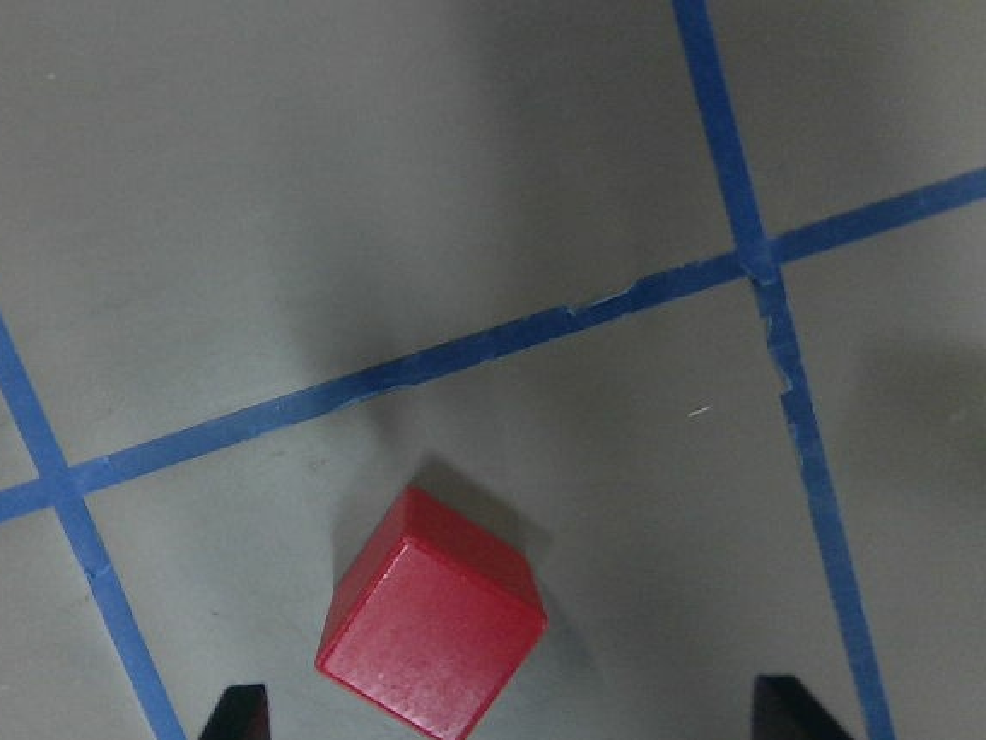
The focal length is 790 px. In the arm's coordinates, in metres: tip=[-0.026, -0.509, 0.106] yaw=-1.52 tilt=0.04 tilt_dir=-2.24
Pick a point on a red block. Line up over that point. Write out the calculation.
Red block: at (436, 614)
Spot straight below the gripper: (483, 591)
Gap right in the image ~ -0.013 m
Gap up in the image ~ -0.006 m
Image right, in the arm's axes = (cos(yaw), sin(yaw)) = (cos(-1.52), sin(-1.52)) = (0.051, -0.999)
Image up, in the arm's axes = (-sin(yaw), cos(yaw)) = (0.999, 0.051)
Move = gap right * image right + gap up * image up = -0.013 * (0.051, -0.999) + (-0.006) * (0.999, 0.051) = (-0.007, 0.013) m
Target = tip + move = (-0.026, -0.509) + (-0.007, 0.013) = (-0.033, -0.496) m
Distance to move = sqrt((-0.007)**2 + 0.013**2) = 0.015 m
Already lined up (within 0.02 m)? 0.015 < 0.02, so yes
